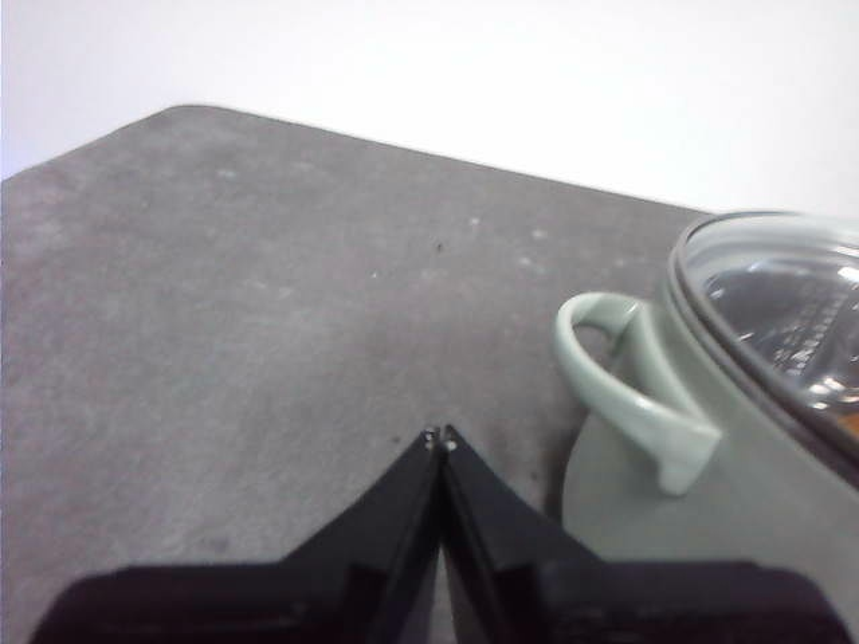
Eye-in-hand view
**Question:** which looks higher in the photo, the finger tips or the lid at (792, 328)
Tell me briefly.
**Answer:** The lid at (792, 328) is higher in the photo.

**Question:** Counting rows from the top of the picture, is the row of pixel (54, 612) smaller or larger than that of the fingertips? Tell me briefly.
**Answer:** The row number is larger for pixel (54, 612).

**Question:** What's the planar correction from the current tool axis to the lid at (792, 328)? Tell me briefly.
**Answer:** Move 163 millimetres to the right and 29 millimetres down.

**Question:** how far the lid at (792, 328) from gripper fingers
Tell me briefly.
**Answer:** About 222 millimetres.

